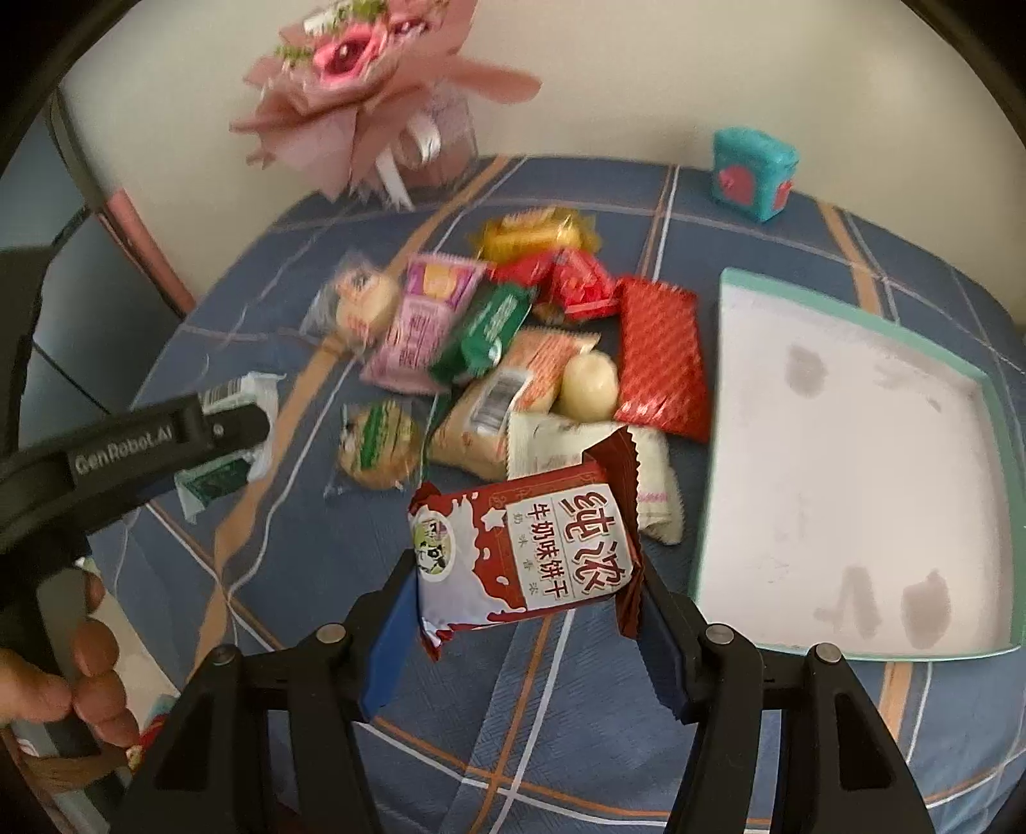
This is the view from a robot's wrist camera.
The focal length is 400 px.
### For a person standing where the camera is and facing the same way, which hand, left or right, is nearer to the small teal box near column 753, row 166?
right

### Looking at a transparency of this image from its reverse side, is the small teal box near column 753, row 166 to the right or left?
left

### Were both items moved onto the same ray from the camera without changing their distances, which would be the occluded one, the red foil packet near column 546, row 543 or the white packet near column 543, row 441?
the white packet

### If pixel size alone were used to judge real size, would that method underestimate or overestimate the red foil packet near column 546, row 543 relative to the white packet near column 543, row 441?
overestimate

